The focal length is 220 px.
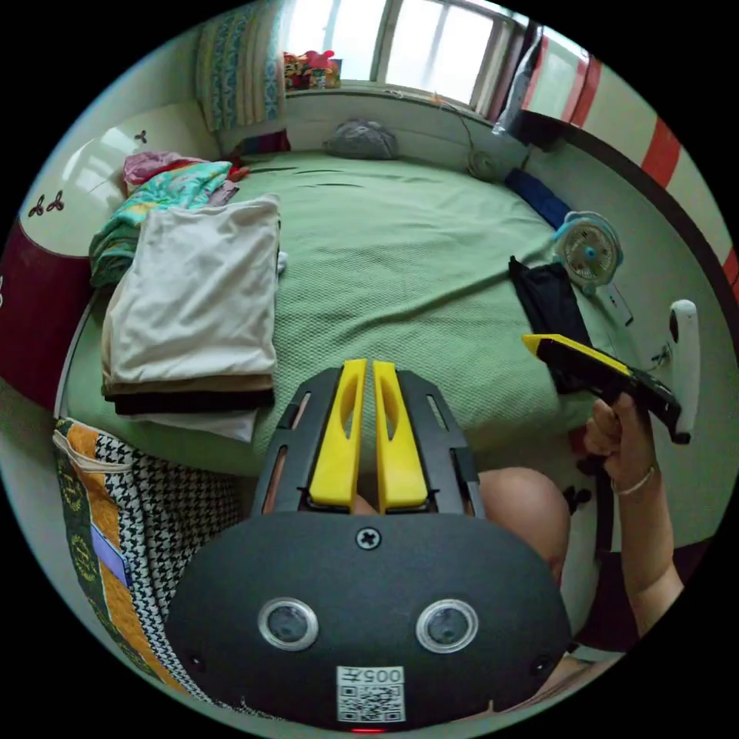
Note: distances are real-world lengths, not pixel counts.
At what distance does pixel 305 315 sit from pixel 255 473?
0.290 meters

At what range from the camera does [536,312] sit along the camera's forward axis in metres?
0.436

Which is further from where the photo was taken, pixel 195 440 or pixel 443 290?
pixel 443 290

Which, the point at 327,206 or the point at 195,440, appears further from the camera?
the point at 327,206

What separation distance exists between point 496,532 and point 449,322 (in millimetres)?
413

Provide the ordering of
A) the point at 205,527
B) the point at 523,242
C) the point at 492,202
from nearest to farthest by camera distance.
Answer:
the point at 205,527 < the point at 523,242 < the point at 492,202

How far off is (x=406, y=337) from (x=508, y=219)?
90.6 cm

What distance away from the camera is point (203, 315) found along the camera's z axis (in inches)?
9.21

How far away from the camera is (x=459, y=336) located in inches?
15.97

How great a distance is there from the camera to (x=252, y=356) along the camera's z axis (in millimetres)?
267

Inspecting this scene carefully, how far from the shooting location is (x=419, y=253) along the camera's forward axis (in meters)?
0.482

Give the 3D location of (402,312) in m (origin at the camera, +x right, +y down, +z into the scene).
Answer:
(0.056, -0.118, 0.399)

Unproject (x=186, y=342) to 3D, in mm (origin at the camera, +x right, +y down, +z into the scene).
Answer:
(-238, -42, 213)

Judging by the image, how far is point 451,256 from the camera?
1.640 ft

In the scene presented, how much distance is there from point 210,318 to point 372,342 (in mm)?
261

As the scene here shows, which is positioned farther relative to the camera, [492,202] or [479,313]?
[492,202]

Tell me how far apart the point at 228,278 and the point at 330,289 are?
0.625ft

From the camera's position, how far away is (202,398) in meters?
0.247

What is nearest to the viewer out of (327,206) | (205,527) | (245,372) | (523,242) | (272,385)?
(245,372)

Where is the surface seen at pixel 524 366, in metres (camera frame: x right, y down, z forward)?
(0.316, -0.017, 0.387)

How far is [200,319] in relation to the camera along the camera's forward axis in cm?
23.0

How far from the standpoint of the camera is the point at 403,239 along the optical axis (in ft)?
1.631

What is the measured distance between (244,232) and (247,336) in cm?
19.5
